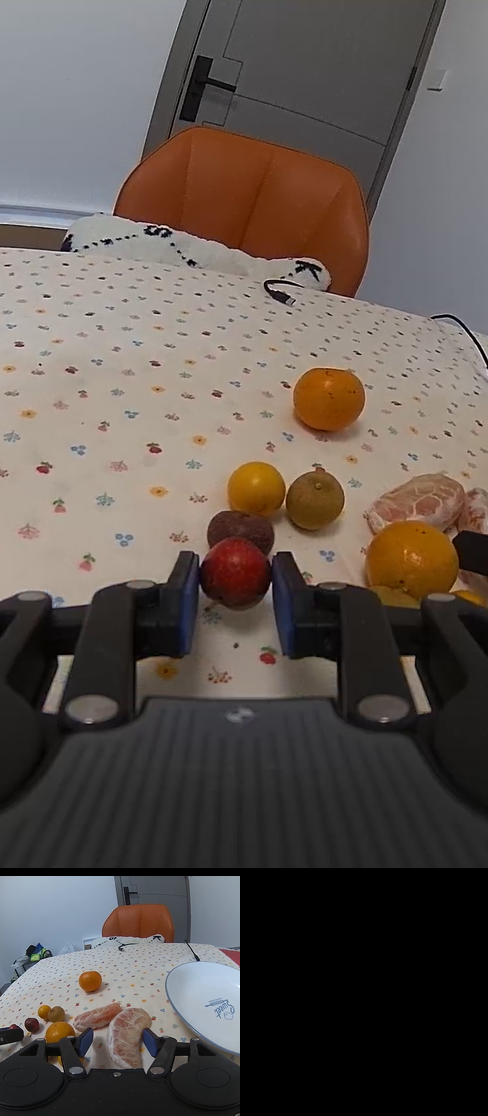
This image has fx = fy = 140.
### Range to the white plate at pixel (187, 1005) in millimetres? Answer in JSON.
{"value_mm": 188}

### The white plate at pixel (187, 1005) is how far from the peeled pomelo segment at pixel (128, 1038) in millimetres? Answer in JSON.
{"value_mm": 110}

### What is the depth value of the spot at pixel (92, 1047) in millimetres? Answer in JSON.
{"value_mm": 160}

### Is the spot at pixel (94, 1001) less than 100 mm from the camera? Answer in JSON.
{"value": false}

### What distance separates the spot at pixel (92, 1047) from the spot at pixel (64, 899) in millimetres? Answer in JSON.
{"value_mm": 1793}

